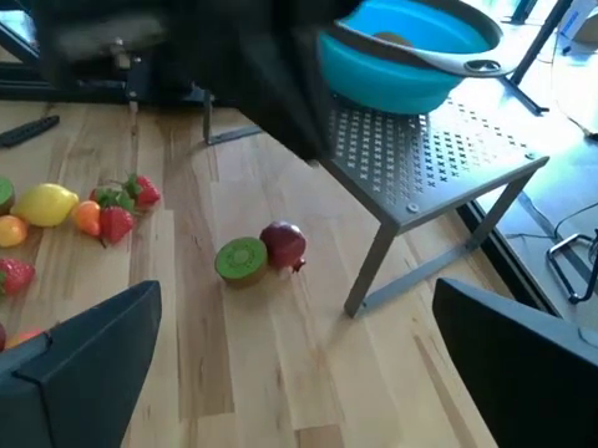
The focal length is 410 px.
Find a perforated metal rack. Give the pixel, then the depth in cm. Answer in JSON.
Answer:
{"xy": [421, 149], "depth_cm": 37.5}

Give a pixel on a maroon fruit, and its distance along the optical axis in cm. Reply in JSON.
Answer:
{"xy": [284, 243], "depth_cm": 39.6}

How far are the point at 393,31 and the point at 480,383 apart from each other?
466 mm

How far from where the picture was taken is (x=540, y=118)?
273.1 centimetres

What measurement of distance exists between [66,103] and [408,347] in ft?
1.769

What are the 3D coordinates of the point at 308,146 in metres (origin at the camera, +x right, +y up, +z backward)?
(0.004, 0.035, -0.182)

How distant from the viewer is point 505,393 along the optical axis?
8.4 centimetres

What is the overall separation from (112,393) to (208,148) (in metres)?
0.485

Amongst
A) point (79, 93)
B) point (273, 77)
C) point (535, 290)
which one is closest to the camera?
point (273, 77)

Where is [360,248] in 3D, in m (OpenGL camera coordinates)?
(0.069, -0.027, -0.464)

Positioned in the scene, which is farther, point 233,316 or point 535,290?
point 535,290

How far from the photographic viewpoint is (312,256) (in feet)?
1.446

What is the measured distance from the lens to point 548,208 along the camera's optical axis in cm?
205.2

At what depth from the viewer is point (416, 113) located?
1.303 ft

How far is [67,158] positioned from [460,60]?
436 millimetres

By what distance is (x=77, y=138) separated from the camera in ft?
1.632

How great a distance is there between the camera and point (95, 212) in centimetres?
38.9

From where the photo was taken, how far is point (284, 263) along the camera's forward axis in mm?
403
